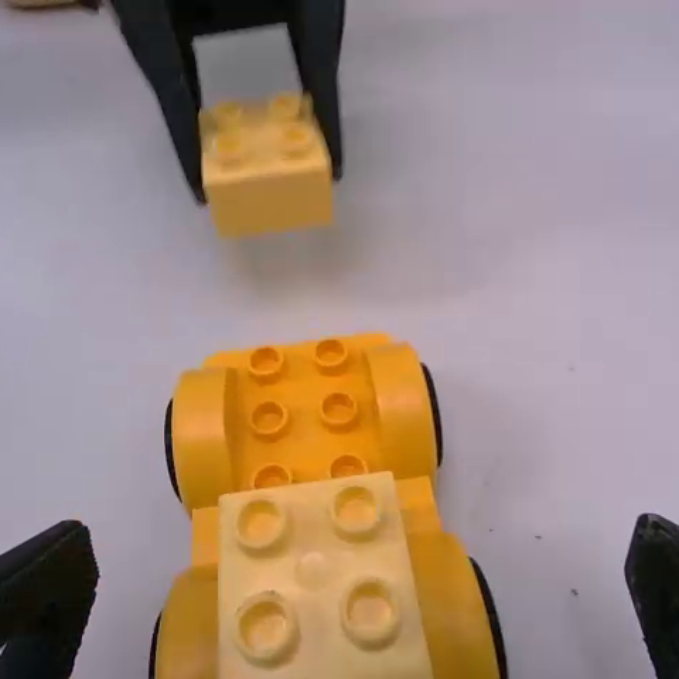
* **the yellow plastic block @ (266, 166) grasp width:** 3.3 cm
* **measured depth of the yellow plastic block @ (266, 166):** 14.3 cm
